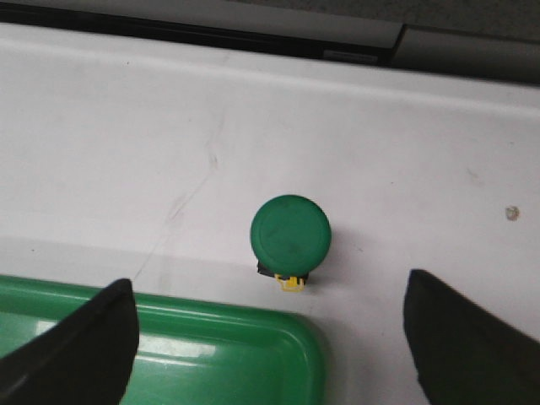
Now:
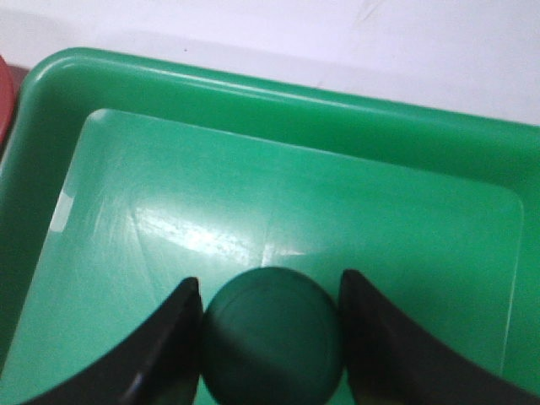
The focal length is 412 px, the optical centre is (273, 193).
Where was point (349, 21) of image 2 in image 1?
[162, 219]
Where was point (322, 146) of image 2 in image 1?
hidden
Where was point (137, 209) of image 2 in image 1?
out of view
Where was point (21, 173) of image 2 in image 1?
out of view
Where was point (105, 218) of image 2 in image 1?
out of view
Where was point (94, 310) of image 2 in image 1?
out of view
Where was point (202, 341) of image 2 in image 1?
on the gripper
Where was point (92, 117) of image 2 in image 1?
out of view
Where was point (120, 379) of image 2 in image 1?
on the gripper
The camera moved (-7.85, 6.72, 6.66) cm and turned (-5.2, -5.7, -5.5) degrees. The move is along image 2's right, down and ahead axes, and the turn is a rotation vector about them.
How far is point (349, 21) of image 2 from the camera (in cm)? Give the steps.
In image 1: (162, 219)
Lens distortion: small
Without the rotation = (162, 219) rotated by (5.2, 5.7, 5.5) degrees = (205, 173)
Shift in y = 173 − 21 = 152 px
Pixels from centre = 173 − 193 = -20 px
Depth = (focal length × move down − pixels from centre × move ahead) ÷ shift = (412 × 6.72 − (-20) × 6.66) ÷ 152 = (2768.64 − (-133.2)) ÷ 152 = 2901.84 ÷ 152 = 19.1 cm
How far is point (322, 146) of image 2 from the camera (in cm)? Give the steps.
In image 1: hidden, so can't triangulate
Depth by eye ≈ 18.4 cm
